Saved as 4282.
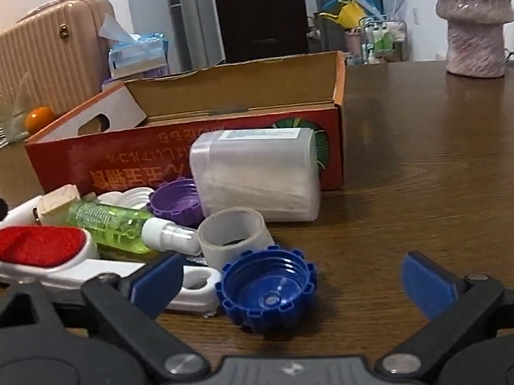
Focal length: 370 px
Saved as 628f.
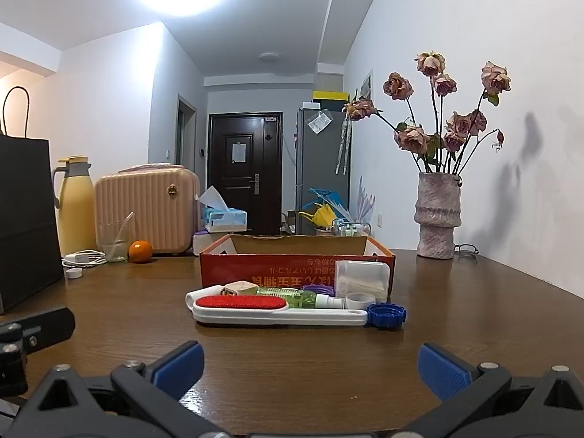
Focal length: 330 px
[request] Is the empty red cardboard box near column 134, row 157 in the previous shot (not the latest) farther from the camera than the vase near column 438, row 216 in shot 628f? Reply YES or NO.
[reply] NO
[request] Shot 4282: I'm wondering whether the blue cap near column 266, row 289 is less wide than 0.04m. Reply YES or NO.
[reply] NO
